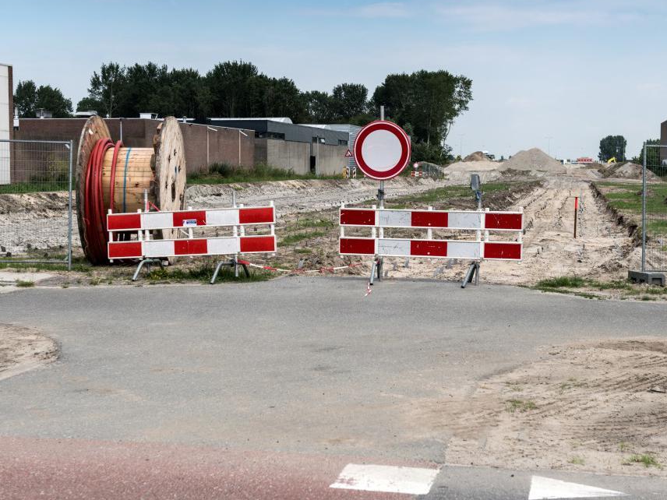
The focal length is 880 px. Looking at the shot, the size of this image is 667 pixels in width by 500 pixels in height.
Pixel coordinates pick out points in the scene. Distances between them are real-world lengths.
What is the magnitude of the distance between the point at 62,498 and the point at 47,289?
8.86 metres

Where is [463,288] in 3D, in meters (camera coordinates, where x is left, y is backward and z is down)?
(-1.96, -13.21, 0.58)

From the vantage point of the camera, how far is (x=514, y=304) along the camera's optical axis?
38.9ft

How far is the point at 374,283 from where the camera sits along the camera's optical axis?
13.7 m

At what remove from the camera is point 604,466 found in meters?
5.54

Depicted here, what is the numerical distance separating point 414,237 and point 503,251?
13.0 meters

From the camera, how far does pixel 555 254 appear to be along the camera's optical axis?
20.9m

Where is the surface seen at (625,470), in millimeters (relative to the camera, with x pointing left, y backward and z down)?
(-1832, -5477, 1387)

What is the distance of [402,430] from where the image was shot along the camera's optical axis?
249 inches

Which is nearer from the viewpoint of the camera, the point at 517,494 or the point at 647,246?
the point at 517,494

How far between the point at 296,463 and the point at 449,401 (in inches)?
73.1

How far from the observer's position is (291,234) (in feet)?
82.6

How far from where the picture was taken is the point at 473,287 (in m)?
13.3

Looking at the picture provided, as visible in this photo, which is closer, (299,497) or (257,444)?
(299,497)

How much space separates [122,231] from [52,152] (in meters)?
12.1

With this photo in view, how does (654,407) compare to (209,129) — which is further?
(209,129)

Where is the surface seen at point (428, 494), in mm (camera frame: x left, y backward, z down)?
(-551, -5043, 1414)

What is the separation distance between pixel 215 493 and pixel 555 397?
319cm

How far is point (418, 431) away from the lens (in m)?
6.28

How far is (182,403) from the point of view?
280 inches

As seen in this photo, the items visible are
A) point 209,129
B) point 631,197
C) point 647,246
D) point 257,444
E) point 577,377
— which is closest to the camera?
point 257,444

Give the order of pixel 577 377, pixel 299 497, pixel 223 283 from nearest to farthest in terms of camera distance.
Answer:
1. pixel 299 497
2. pixel 577 377
3. pixel 223 283

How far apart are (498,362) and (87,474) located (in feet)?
14.2
